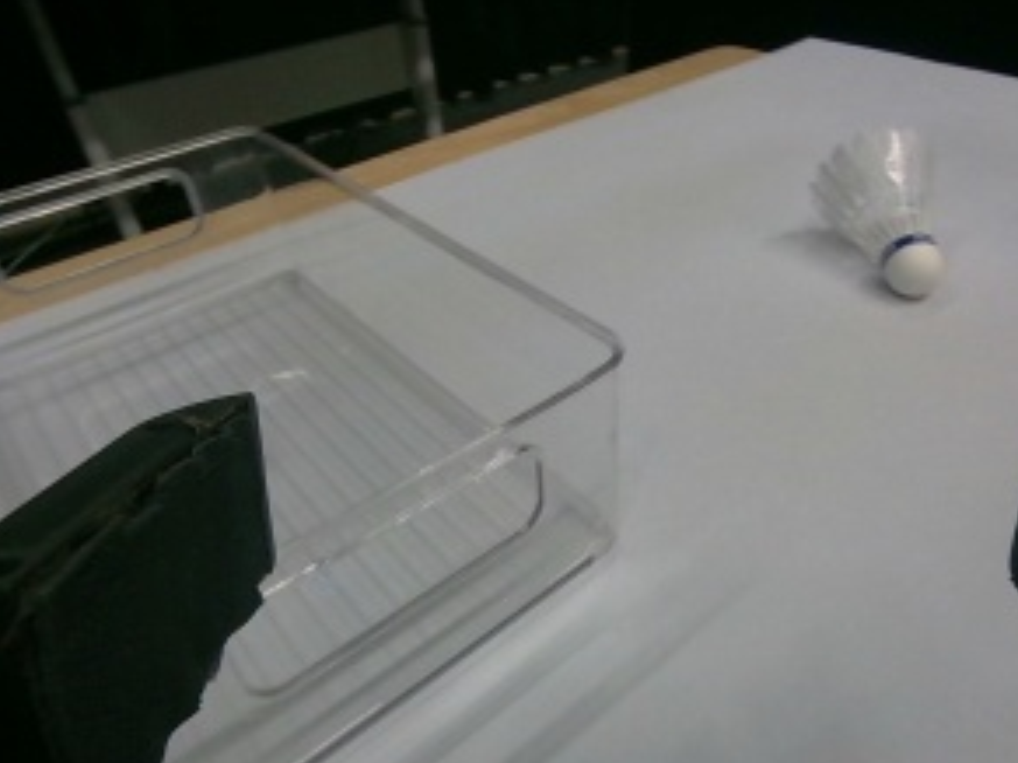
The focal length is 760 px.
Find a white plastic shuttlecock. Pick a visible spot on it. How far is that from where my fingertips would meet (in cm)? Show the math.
Where the fingertips would meet: pixel (635, 449), depth ≈ 11.4 cm
White plastic shuttlecock: pixel (872, 176), depth ≈ 36.7 cm
Ahead = object depth − fingertip depth = 36.7 − 11.4 = 25.3 cm
Right of the fingertips ≈ 13.7 cm
Down from the fingertips ≈ -11.6 cm
Total distance = √(ahead² + right² + down²) = √(25.3² + 13.7² + (-11.6)²) = 31.0 cm
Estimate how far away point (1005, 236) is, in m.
0.402
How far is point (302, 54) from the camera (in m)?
1.481
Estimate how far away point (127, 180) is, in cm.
32.9
